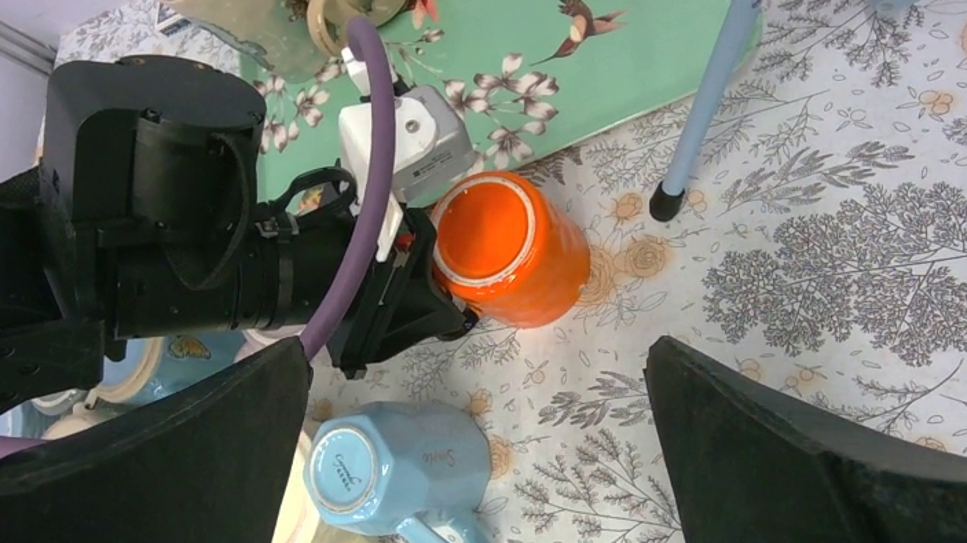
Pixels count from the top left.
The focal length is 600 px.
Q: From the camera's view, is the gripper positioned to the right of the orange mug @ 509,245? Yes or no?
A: No
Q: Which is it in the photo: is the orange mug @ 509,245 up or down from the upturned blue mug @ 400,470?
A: up
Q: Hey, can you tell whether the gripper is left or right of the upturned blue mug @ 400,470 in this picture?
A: right
